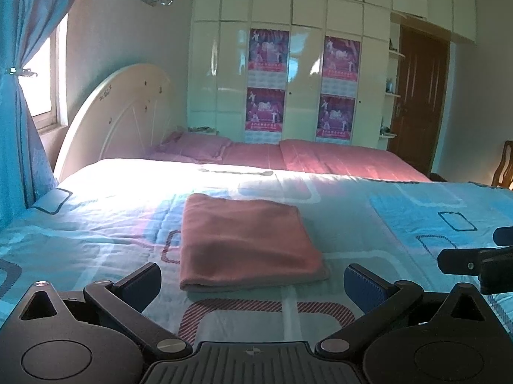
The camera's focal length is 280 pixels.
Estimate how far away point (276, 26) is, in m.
2.41
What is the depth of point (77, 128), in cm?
94.2
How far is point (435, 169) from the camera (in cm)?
359.1
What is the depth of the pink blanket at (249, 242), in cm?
59.7
